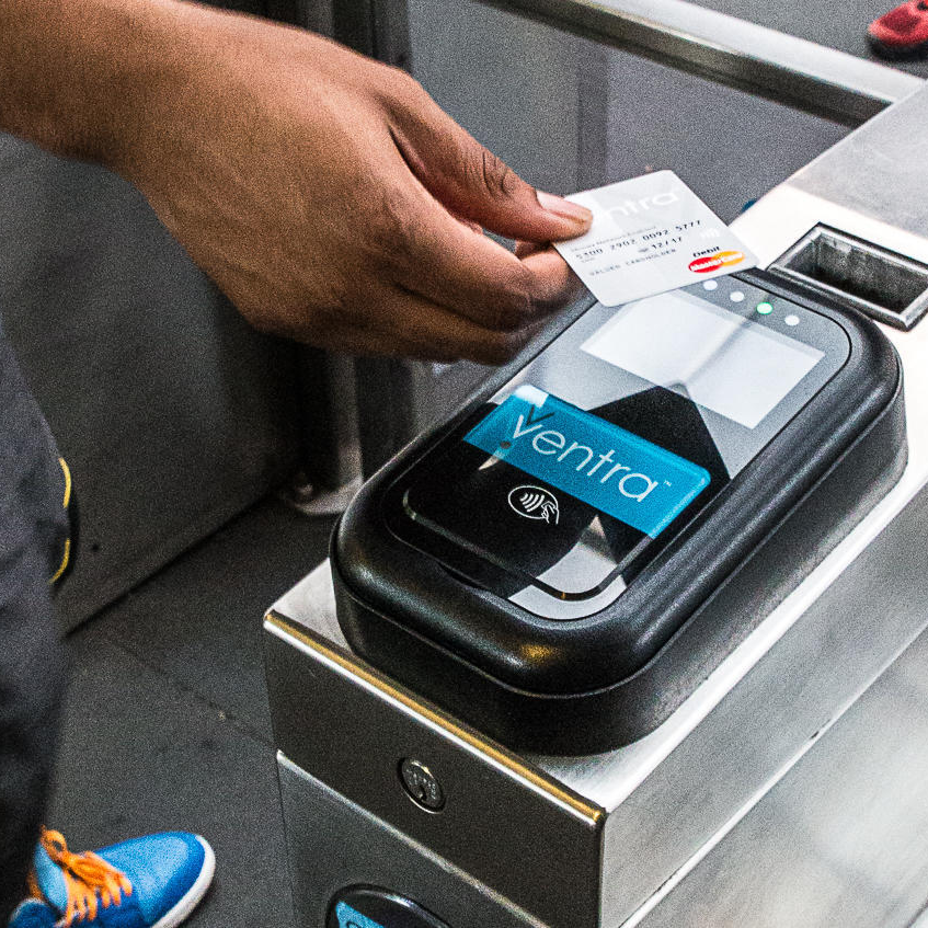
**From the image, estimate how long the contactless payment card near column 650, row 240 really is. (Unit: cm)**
~7.7 centimetres.

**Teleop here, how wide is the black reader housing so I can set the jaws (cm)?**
~13.4 centimetres.

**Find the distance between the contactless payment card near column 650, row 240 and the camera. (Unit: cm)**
~97.8 centimetres.

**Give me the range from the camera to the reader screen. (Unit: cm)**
~92.0 centimetres.

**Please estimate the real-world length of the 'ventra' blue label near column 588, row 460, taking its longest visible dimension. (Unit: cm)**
~8.5 centimetres.

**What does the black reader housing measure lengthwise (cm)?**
~22.6 centimetres.

